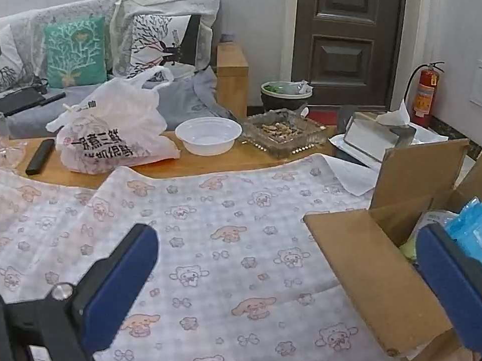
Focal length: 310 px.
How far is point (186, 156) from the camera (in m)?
0.592
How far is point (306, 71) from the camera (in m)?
2.172
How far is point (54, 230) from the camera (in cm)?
34.4
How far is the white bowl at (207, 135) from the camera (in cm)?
65.0
